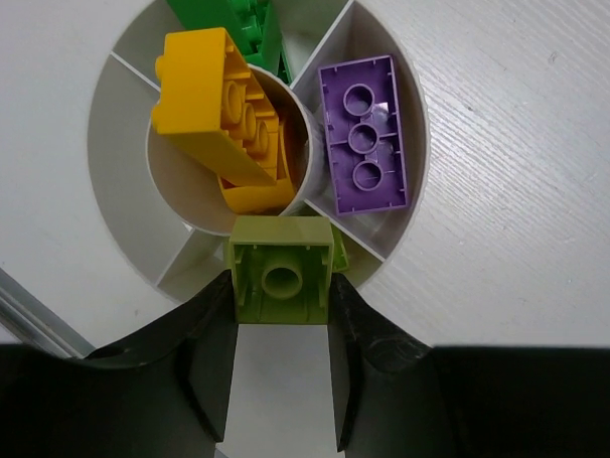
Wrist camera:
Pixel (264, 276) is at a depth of 13.6 centimeters.
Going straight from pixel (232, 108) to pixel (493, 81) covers 18.3 centimeters.
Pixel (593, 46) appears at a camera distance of 22.6 centimeters.
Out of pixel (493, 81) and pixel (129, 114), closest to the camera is pixel (129, 114).
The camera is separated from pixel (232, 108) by 12.2 centimeters.
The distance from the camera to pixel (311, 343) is 27.2 centimeters.
